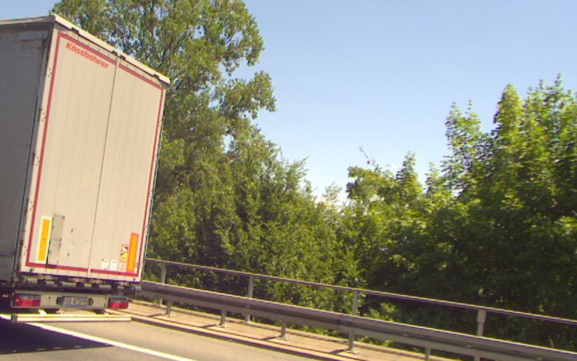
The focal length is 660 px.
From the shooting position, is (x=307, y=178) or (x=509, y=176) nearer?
(x=509, y=176)

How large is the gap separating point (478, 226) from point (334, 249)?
10.5 feet

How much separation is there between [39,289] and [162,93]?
283 cm

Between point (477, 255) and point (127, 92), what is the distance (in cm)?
1088

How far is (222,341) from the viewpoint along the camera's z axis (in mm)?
11922

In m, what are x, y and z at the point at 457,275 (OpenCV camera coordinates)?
(3.70, 2.07, 15.48)

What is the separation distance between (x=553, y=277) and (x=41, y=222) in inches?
415

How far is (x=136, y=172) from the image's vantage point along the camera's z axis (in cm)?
798

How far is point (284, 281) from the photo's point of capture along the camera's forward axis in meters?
13.7

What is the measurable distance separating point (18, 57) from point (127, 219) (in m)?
2.36

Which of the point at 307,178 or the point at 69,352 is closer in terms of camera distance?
the point at 69,352

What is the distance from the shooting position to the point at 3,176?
7.63 metres

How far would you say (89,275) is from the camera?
719 cm

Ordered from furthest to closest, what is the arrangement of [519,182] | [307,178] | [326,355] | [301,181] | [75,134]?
[301,181] → [307,178] → [519,182] → [326,355] → [75,134]

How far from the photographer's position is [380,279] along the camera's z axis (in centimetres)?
1736

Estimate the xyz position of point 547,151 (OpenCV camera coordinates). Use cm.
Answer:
(537, -54, 1521)

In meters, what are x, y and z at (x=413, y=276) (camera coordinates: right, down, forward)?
(2.92, 2.22, 16.25)

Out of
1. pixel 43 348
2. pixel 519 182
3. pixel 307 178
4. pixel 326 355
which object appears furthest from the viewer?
pixel 307 178

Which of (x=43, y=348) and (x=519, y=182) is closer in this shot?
(x=43, y=348)

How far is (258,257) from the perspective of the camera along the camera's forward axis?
1597cm

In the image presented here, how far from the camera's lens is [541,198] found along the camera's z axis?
14.8 m

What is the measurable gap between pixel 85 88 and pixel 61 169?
0.92m

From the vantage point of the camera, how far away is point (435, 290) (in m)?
15.7
